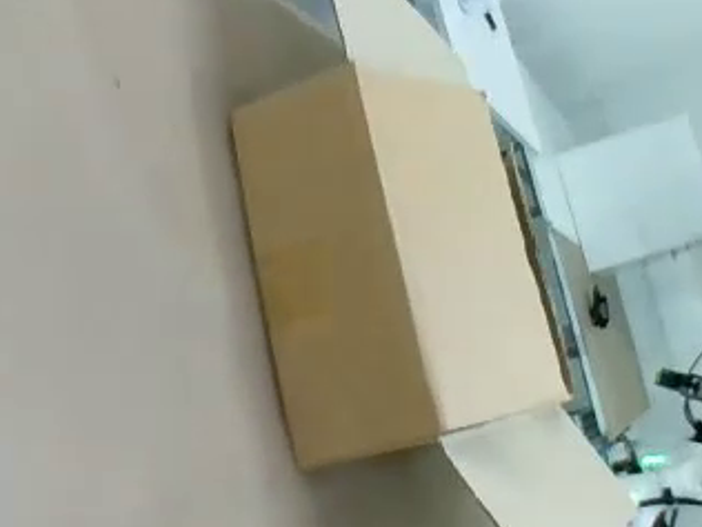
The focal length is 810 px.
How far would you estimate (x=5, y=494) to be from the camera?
0.352 m

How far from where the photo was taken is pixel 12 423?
0.374 m

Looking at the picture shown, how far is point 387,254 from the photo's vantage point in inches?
21.55

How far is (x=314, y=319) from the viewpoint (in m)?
0.567

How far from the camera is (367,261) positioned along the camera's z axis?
1.813 ft

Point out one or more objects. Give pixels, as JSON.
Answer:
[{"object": "box", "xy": [396, 270]}]

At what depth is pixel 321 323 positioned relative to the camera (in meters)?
0.564

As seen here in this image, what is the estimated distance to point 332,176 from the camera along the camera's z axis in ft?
1.883

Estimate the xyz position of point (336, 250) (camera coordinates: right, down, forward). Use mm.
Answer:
(-10, -10, 565)

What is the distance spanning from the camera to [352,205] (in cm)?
56.4
